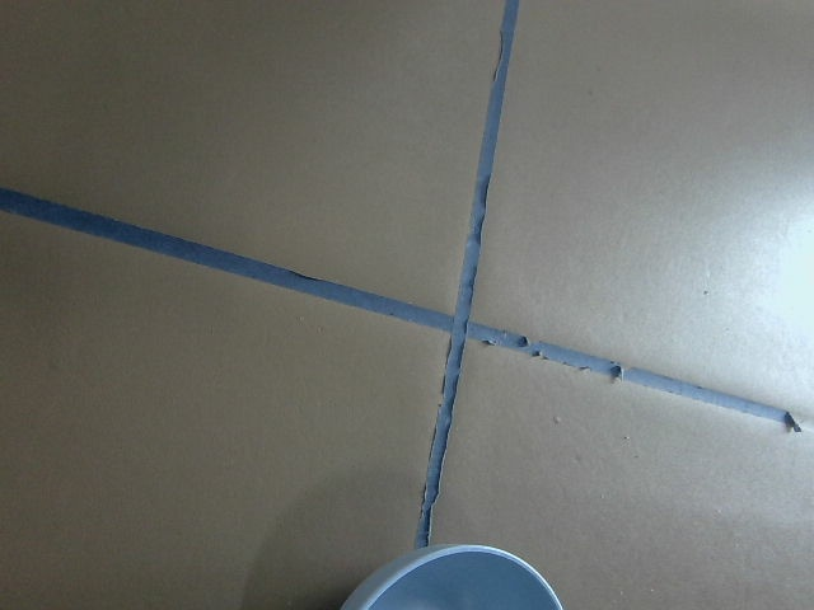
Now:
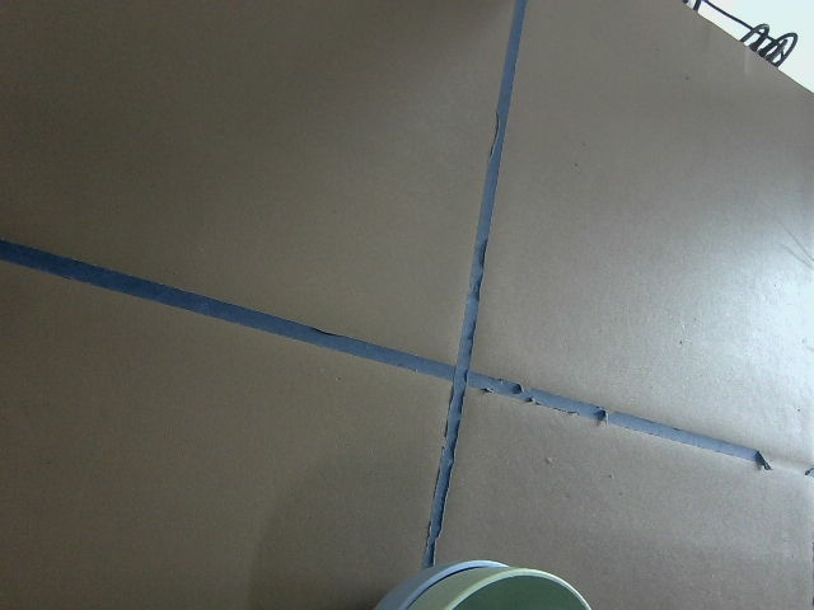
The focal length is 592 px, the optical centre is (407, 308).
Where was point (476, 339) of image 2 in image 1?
[477, 287]
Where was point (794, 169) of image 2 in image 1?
out of view
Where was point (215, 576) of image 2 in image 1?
[182, 545]
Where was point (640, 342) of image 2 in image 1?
[660, 292]
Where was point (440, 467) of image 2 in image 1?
[437, 426]
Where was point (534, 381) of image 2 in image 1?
[542, 334]
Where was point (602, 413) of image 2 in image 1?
[617, 369]
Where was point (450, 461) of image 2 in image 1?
[448, 421]
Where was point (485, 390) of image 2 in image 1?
[487, 343]
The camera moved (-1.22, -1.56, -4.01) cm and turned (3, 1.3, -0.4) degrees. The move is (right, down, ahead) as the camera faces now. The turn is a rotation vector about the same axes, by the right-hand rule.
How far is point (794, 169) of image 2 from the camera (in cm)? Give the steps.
Same point in image 1: out of view, so can't triangulate
Estimated depth: about 60.0 cm
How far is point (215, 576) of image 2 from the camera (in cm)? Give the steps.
Same point in image 1: (182, 545)
Lens distortion: small
Corrected for the turn = (182, 545) rotated by (-3, -1.3, 0.4) degrees = (159, 582)
Shift in x = 159 - 215 = -56 px
Pixels from centre = 159 - 407 = -248 px
Depth = (focal length * move right - pixels from centre * move ahead) / shift = (592 * (-1.22) - (-248) * (-4.01)) / (-56) = (-722.24 - 994.48) / (-56) = -1716.72 / (-56) = 30.7 cm
